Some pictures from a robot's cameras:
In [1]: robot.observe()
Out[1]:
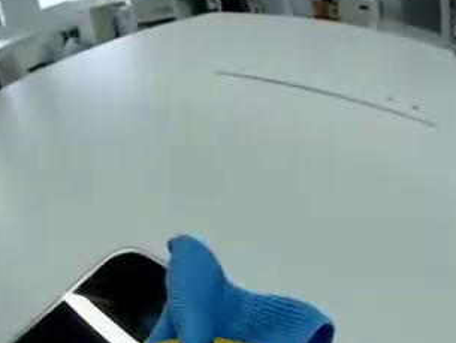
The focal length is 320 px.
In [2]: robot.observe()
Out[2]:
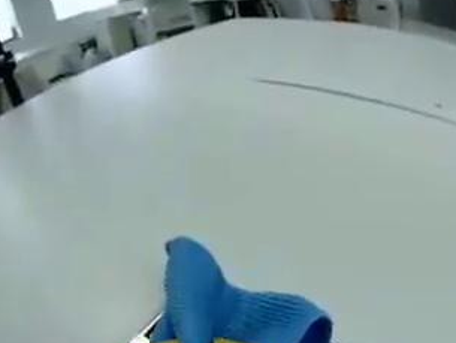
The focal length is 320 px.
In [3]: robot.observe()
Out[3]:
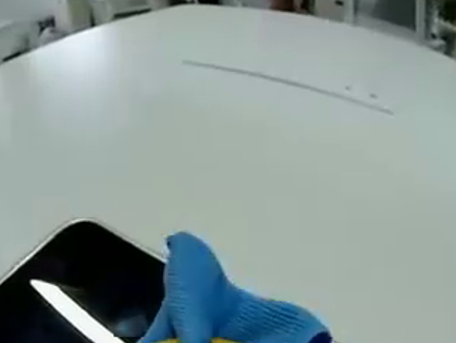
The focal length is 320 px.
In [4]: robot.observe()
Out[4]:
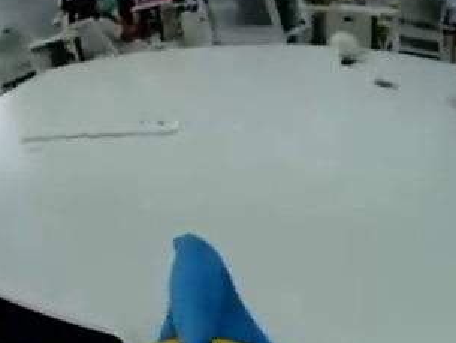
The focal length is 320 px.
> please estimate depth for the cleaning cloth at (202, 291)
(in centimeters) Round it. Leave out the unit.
12
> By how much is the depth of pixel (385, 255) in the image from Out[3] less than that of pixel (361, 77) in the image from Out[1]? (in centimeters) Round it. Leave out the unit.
25
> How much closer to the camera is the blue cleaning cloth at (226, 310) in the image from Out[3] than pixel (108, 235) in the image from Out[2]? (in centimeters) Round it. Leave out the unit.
8
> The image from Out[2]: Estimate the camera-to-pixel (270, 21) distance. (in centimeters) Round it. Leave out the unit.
95
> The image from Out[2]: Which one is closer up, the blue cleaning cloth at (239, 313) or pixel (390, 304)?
blue cleaning cloth at (239, 313)
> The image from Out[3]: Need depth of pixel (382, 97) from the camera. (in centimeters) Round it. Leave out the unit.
37
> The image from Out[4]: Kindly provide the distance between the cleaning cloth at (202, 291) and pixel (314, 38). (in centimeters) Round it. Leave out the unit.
286
